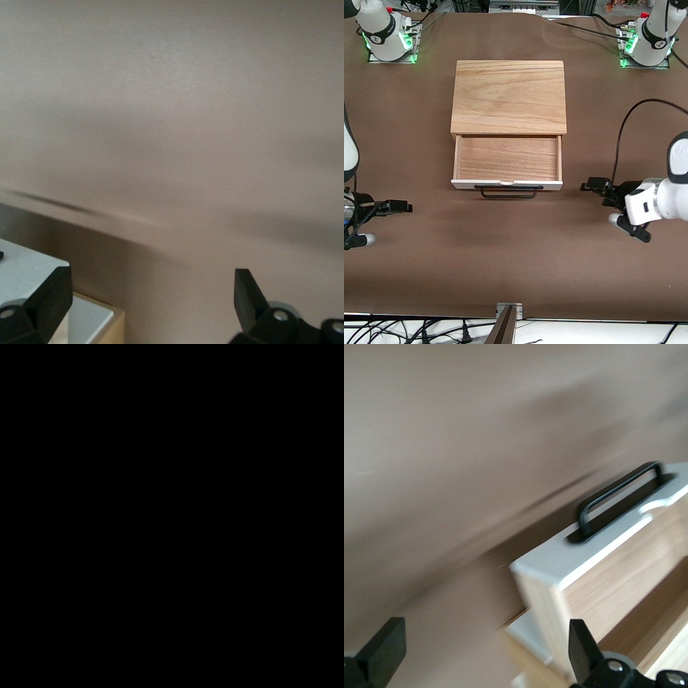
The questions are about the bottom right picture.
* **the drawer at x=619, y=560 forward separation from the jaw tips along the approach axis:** 24.1 centimeters
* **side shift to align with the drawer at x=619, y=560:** 17.5 centimeters to the right
